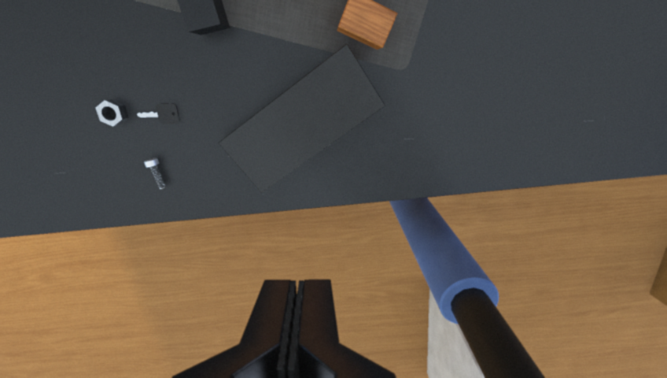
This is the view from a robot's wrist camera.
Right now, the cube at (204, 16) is 31 centimeters from the gripper tips.
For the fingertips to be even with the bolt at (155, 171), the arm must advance 28 centimeters.
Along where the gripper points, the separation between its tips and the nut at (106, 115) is 29 centimeters.
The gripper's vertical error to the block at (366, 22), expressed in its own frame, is 9 centimeters up.
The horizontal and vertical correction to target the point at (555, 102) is 29 centimeters right and 1 centimeter up.
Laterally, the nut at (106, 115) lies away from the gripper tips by 25 centimeters left.
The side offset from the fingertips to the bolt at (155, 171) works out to 21 centimeters left.
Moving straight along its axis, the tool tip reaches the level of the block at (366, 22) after 27 centimeters.
